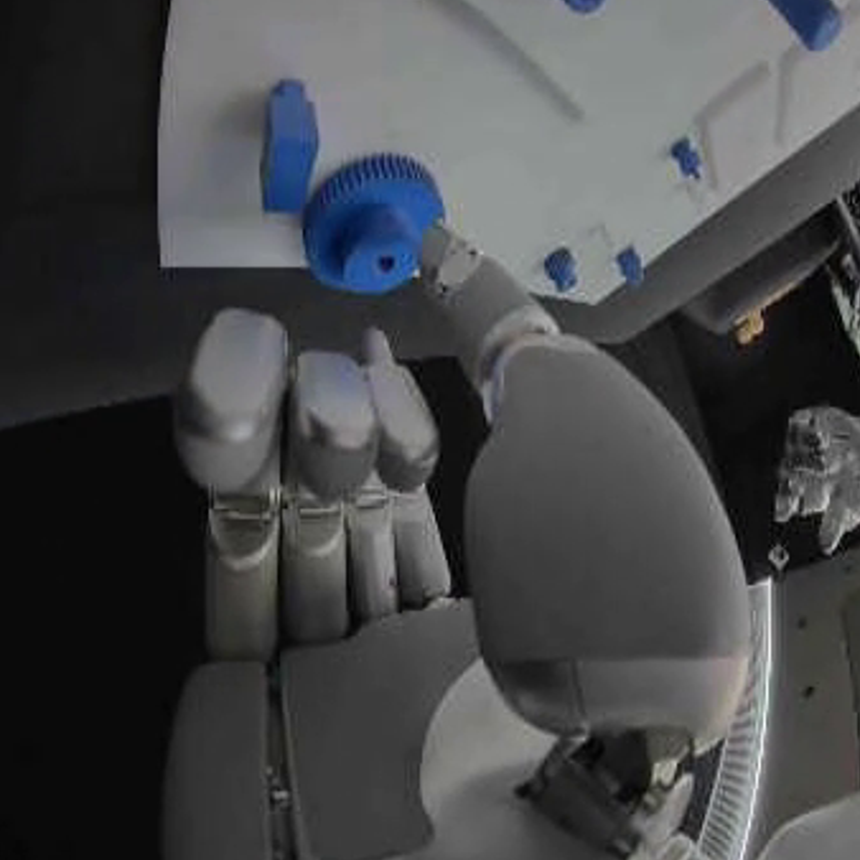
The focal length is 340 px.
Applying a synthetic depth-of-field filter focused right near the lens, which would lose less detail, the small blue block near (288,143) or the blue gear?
The small blue block.
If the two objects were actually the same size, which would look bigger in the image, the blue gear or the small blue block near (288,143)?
The small blue block.
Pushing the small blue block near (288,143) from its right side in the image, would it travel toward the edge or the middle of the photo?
The edge.
